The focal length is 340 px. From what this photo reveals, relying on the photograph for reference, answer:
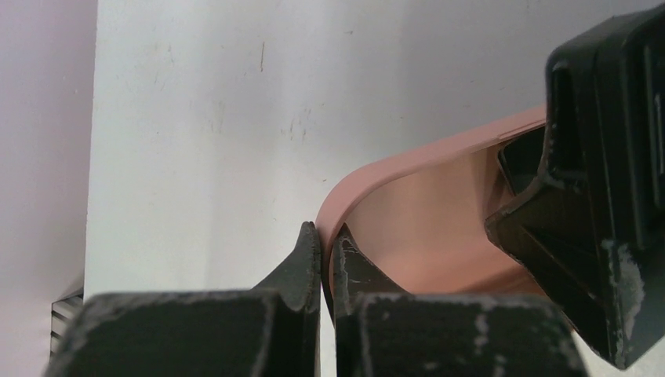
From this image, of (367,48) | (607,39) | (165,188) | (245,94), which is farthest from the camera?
(165,188)

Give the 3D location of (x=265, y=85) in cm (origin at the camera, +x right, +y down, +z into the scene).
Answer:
(-6.1, -9.3, 29.8)

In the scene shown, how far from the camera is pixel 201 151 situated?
335 millimetres

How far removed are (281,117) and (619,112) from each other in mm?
253

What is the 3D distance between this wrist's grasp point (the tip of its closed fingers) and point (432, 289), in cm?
7.7

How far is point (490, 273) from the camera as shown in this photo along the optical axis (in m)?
0.193

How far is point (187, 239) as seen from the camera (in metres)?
0.350

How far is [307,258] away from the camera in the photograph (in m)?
0.101

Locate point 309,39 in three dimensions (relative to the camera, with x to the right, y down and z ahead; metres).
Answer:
(-0.021, -0.124, 0.278)

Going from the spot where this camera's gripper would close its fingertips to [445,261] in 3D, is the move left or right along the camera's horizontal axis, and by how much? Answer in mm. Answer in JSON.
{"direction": "right", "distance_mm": 62}

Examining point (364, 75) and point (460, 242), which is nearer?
point (460, 242)

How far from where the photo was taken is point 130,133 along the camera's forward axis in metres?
0.377

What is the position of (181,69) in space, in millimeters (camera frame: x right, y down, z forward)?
(-155, -122, 341)

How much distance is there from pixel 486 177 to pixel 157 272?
353 millimetres

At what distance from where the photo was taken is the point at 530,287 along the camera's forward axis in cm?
18.7

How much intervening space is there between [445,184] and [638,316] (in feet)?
0.296

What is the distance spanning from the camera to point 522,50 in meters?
0.215

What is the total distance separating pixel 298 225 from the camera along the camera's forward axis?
292 mm

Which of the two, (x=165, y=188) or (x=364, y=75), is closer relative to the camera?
(x=364, y=75)

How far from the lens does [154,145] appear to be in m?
0.362

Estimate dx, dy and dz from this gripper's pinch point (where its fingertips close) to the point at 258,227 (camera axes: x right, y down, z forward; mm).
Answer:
(-68, 17, 161)

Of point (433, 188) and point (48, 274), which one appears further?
point (48, 274)

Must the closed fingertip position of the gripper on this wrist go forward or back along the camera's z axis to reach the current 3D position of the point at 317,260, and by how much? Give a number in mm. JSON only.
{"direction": "back", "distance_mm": 48}

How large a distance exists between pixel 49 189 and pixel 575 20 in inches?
22.30

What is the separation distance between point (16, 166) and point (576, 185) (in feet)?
1.755

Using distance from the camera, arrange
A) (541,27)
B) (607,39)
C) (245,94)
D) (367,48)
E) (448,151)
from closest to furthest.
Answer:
(607,39) < (448,151) < (541,27) < (367,48) < (245,94)

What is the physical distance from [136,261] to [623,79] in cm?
44.0
